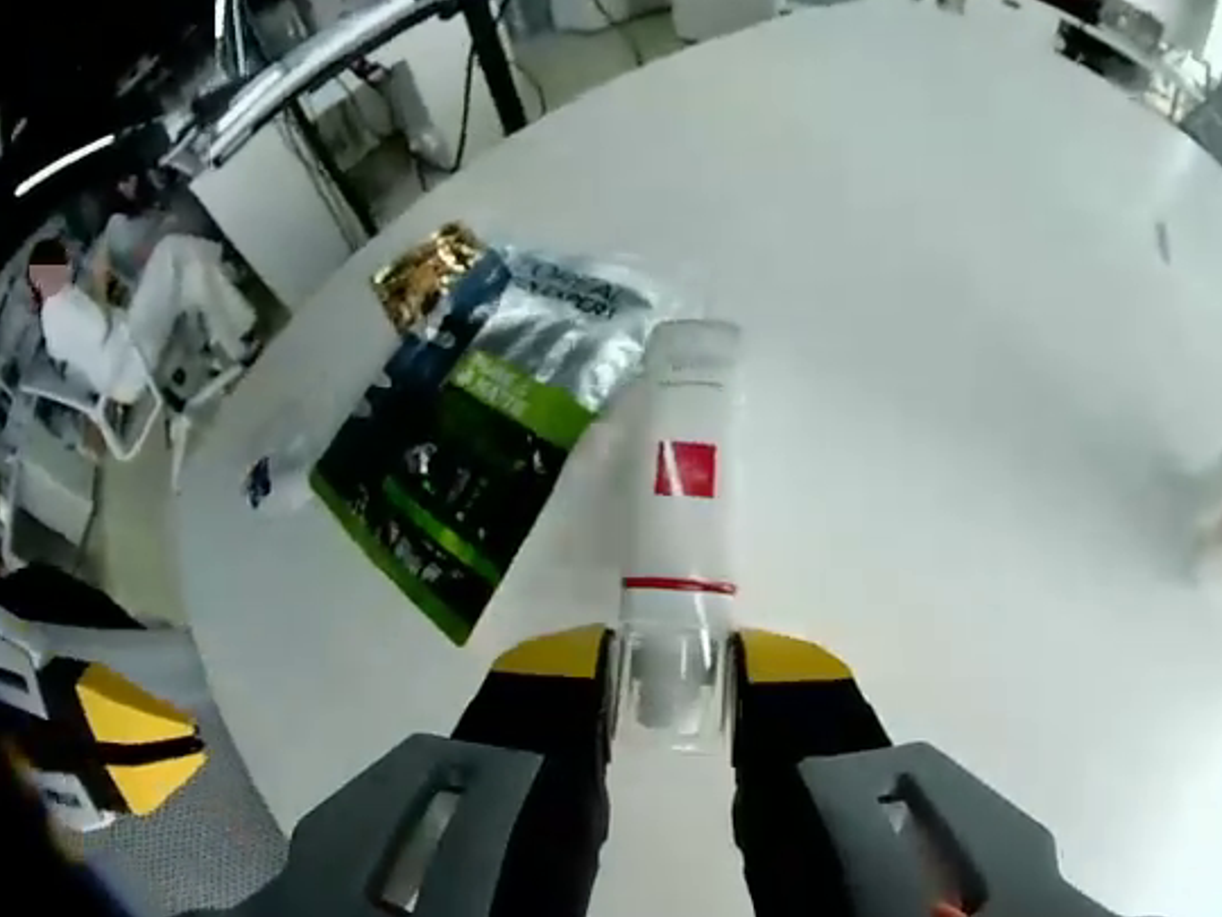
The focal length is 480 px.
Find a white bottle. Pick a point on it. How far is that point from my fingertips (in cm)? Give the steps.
Where the fingertips would meet: pixel (714, 606), depth ~ 12.8 cm
White bottle: pixel (677, 589), depth ~ 10.2 cm
Forward = object depth - fingertip depth = 10.2 - 12.8 = -2.6 cm
Right of the fingertips ~ -1.1 cm
Down from the fingertips ~ -1.5 cm
Total distance = sqrt(forward**2 + right**2 + down**2) = sqrt((-2.6)**2 + (-1.1)**2 + (-1.5)**2) = 3.2 cm
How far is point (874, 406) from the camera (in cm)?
15.7
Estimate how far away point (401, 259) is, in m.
0.233
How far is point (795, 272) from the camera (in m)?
0.191
